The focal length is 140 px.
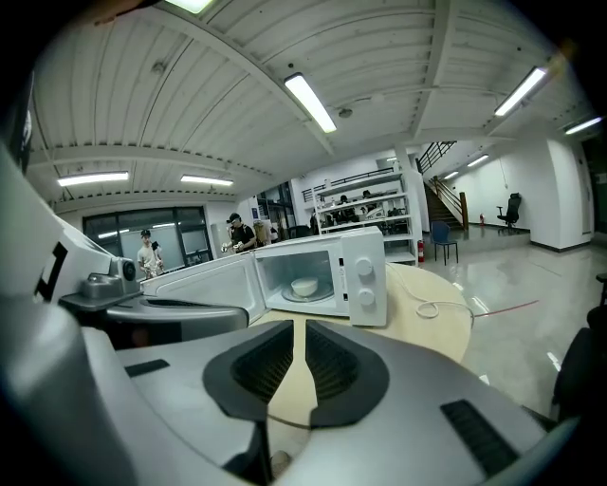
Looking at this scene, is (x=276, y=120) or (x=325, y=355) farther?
(x=276, y=120)

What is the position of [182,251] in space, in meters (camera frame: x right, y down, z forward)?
(-3.554, -0.022, 3.633)

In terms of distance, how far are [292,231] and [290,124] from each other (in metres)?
1.99

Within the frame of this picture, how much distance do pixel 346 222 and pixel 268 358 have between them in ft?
11.72

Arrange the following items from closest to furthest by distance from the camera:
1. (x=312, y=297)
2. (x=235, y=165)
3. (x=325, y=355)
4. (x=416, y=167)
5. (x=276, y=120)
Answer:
(x=325, y=355) → (x=312, y=297) → (x=276, y=120) → (x=235, y=165) → (x=416, y=167)

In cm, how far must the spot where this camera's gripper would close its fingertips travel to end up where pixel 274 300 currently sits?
48.3

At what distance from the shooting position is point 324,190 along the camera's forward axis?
3.00 m

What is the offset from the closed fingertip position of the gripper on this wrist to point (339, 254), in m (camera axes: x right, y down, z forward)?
(0.111, -0.044, 0.276)

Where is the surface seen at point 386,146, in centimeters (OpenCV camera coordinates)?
(194.9, -238.4, 255.4)

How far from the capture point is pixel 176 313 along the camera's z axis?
7.6cm

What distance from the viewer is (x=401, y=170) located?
2415 millimetres

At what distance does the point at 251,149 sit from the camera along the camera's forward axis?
251.8cm

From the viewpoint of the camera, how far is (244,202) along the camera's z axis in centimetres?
521.9

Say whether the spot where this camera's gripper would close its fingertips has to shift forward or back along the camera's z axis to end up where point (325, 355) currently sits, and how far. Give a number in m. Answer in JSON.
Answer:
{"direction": "back", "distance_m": 0.026}

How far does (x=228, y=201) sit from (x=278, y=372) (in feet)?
18.59

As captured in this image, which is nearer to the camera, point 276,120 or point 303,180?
point 276,120

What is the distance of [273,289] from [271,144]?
3.06m

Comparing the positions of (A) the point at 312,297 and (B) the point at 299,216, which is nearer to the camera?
(A) the point at 312,297

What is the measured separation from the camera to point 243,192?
183.00 inches

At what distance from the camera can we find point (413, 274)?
60.0 centimetres

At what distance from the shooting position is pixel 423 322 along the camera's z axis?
1.001ft

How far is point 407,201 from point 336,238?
3342mm

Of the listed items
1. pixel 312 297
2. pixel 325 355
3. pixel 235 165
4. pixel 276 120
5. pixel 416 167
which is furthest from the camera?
pixel 416 167

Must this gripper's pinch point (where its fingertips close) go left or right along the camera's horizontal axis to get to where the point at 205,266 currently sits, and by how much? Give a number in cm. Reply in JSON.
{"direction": "left", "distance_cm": 27.8}

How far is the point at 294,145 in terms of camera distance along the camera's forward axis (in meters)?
2.69

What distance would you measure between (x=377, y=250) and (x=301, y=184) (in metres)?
6.43

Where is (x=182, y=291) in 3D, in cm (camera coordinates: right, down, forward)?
(-32.5, 11.0, 32.4)
